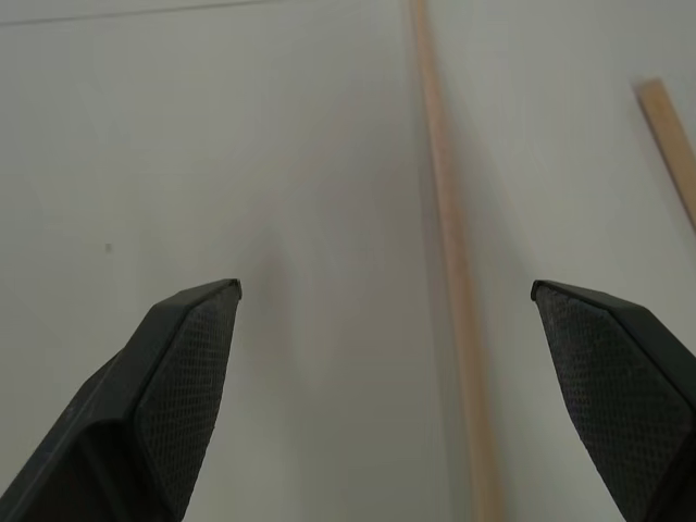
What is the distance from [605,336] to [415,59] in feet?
0.487

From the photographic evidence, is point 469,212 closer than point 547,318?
No

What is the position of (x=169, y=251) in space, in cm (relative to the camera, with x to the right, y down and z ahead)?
(-6.4, -0.4, 15.5)

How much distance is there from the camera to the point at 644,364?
6.4 cm

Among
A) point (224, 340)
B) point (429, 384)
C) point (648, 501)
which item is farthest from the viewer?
point (429, 384)

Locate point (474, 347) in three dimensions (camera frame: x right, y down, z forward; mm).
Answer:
(43, 28, 145)

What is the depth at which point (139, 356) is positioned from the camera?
0.210 ft

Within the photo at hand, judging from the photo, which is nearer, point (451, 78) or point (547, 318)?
point (547, 318)

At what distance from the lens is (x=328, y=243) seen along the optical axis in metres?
0.158

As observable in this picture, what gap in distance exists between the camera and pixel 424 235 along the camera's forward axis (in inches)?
6.25

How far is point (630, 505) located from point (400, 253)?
0.102 metres

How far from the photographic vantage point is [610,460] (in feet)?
0.241

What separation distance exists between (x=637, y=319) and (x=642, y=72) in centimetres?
16.6

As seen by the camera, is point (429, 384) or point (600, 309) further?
point (429, 384)

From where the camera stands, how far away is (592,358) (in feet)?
0.261

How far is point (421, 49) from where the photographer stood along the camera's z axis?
0.185 m

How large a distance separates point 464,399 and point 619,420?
70 mm

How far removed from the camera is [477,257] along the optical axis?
0.512ft

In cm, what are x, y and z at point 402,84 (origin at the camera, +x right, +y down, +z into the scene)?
(2.3, -7.5, 17.9)

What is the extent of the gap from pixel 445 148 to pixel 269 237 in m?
0.077

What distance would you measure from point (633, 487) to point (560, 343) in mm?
31

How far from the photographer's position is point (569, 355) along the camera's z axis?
88 millimetres

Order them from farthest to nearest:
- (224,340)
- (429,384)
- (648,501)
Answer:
(429,384), (224,340), (648,501)
